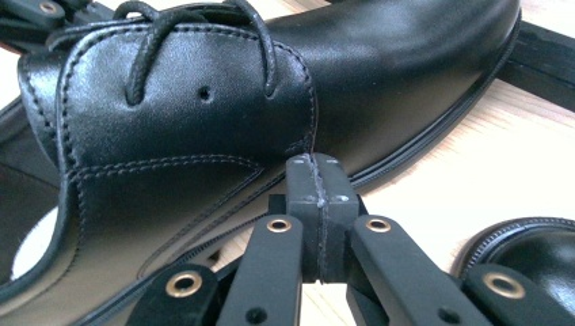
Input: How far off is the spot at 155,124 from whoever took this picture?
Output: approximately 78 millimeters
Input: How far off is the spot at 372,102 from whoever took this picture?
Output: approximately 115 millimeters
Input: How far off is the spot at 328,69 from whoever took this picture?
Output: approximately 100 millimeters
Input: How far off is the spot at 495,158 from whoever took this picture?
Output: approximately 143 millimeters
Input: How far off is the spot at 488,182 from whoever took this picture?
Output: approximately 139 millimeters
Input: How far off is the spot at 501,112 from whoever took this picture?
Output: approximately 151 millimeters
